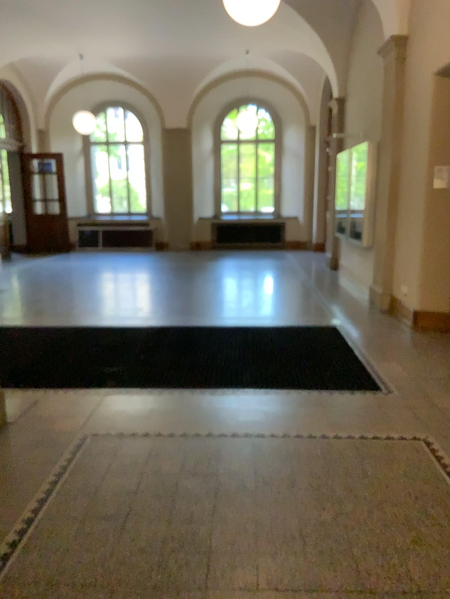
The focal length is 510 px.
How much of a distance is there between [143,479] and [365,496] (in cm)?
113

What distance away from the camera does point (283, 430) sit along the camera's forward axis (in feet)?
10.5

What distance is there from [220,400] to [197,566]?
1.67 meters

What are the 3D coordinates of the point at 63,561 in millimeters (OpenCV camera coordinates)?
(-656, 1097, 2076)

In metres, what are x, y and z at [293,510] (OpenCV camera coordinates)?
(0.33, 1.03, 2.40)

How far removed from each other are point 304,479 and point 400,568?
0.70 meters

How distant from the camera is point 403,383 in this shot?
3.96 meters

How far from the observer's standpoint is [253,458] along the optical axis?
9.41 ft

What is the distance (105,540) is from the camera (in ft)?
7.23

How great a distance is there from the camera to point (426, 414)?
3.42 meters

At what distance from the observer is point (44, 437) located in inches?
124

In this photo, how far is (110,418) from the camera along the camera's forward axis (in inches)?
134

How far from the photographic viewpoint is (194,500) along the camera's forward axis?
2.48 metres

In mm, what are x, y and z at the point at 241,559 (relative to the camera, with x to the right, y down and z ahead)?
(71, 1094, 2088)

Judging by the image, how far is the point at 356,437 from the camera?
3.10 meters
